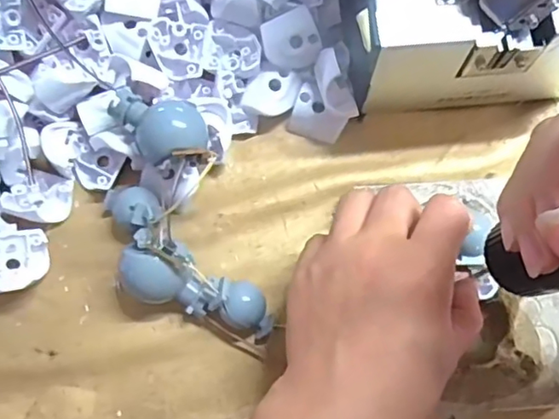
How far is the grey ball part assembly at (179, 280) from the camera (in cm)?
30.6
